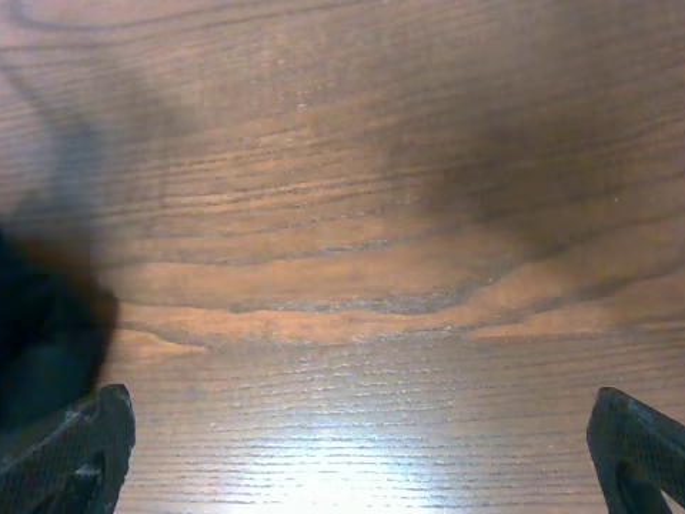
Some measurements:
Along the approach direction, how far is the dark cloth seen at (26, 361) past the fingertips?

around 125 millimeters

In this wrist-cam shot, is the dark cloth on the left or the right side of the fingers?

left

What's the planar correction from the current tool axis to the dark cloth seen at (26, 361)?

178 millimeters left, then 81 millimeters down

